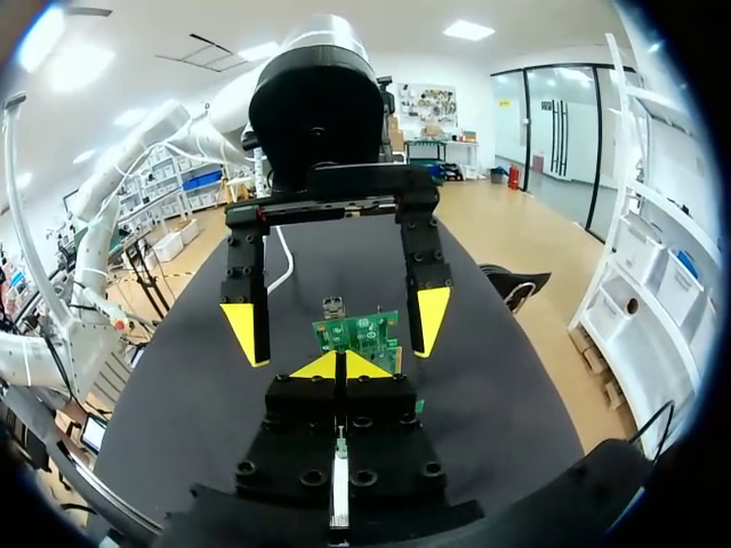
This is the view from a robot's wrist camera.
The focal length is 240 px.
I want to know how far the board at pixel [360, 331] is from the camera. 17.4 centimetres
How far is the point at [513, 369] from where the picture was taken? 25.0 centimetres
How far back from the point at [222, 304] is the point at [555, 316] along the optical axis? 98.3 centimetres
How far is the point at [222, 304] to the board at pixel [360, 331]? 9.9 centimetres
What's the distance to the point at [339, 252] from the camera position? 55.8 centimetres
